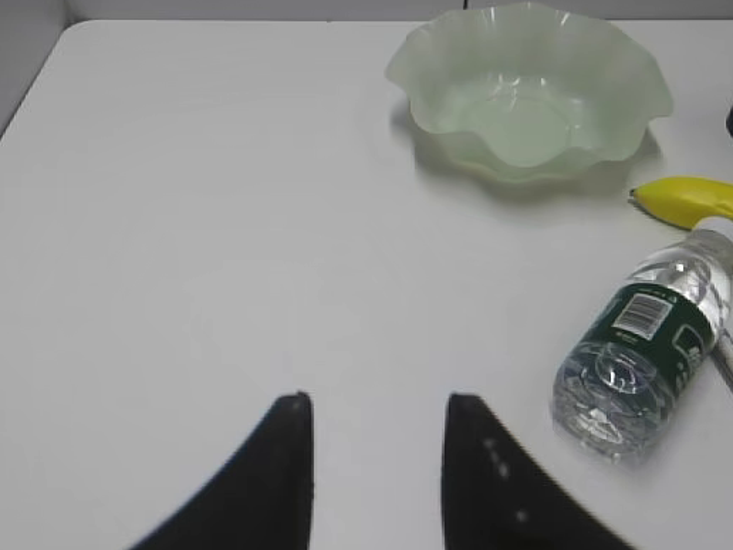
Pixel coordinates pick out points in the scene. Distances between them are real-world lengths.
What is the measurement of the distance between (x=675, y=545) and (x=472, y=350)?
0.145 metres

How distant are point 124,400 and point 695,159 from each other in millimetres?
457

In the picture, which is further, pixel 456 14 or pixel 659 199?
pixel 456 14

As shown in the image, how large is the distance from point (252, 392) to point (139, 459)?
6.9 cm

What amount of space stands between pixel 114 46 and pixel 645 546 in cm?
60.6

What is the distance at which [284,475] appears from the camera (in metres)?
0.091

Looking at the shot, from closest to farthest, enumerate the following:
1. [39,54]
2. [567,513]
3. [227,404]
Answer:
[567,513]
[227,404]
[39,54]

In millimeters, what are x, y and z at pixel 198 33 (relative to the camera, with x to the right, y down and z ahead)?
(-166, -238, 683)

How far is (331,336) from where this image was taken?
1.431ft

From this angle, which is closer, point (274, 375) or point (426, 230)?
point (274, 375)

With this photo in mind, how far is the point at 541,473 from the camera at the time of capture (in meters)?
0.092

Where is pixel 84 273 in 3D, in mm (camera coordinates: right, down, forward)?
(-189, -1, 469)

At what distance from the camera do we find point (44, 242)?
19.22 inches

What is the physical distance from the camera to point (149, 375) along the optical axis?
416 millimetres

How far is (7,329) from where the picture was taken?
43.8 centimetres

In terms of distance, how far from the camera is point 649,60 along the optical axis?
551 mm

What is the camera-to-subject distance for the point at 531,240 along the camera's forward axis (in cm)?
49.3

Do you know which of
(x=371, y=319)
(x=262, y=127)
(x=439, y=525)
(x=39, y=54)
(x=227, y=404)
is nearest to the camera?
(x=439, y=525)

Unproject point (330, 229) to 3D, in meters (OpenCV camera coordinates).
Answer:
(-0.026, -0.033, 0.501)

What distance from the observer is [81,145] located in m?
0.562

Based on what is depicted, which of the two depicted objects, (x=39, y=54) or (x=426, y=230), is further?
(x=39, y=54)

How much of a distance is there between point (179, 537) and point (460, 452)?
4.1 centimetres

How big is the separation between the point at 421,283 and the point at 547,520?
1.270 feet
